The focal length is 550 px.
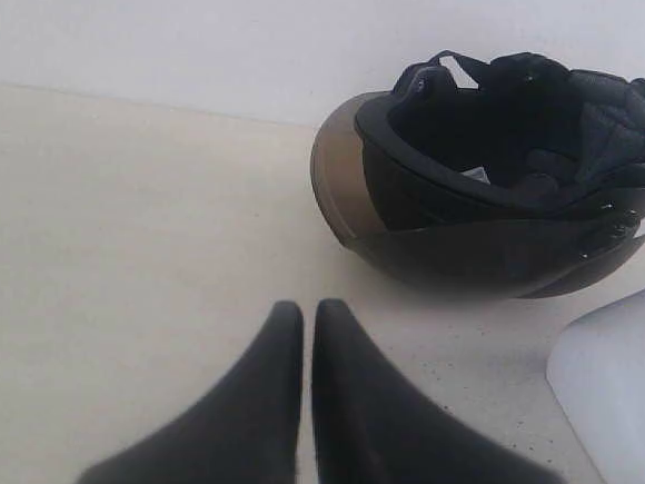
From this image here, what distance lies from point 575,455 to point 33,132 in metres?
0.550

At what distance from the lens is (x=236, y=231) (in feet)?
1.559

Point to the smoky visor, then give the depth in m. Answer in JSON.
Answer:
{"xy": [347, 183], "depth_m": 0.363}

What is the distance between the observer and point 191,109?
2.212 ft

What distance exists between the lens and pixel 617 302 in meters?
0.361

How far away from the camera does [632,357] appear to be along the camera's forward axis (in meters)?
0.327

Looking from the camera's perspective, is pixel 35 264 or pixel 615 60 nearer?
pixel 35 264

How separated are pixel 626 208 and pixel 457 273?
0.093 meters

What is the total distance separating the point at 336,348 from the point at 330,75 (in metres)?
0.604

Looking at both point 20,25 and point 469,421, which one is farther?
point 20,25

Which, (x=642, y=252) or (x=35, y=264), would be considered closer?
(x=35, y=264)

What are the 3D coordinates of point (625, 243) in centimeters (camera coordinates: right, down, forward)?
(16.4, 0.0, 30.3)

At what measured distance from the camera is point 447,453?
0.204ft

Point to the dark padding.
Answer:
(535,134)

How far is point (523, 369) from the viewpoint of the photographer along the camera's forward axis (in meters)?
0.403

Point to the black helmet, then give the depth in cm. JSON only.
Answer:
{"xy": [490, 223], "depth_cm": 30.7}

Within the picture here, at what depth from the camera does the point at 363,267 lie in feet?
1.531

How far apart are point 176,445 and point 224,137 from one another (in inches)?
23.21

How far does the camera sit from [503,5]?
612 millimetres

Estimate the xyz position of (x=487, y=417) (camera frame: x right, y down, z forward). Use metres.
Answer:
(0.105, 0.112, 0.360)
